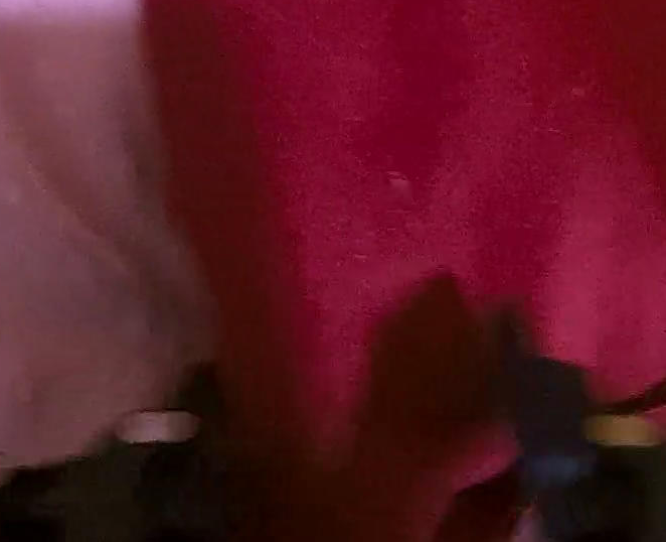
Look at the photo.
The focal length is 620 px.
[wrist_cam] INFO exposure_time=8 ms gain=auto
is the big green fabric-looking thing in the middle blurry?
It's blurry, but it's red/pinkish-red rather than green.
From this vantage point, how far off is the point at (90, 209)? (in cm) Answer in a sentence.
It's roughly 11.4 cm from the lens.
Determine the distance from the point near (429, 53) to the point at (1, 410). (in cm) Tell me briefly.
roughly 15.2 cm
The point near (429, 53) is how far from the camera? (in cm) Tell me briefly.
Maybe 18.0 cm.
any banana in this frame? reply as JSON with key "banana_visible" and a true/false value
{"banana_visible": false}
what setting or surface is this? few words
Can't tell, too blurry and close-up
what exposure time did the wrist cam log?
8 ms
